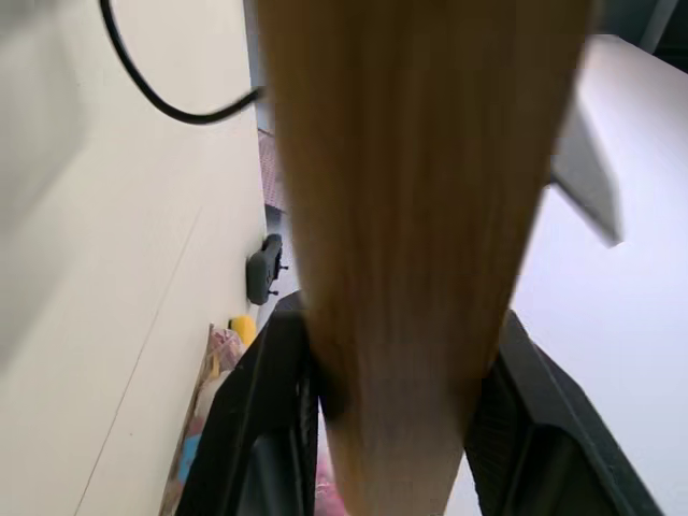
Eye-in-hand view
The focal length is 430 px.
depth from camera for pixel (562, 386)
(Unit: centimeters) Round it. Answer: 6
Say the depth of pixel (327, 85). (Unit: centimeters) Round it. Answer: 4
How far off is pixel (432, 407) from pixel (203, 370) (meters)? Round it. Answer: 0.46
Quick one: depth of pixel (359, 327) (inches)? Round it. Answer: 2
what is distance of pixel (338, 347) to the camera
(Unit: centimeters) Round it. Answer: 6
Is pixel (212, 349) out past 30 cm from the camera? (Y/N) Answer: Y
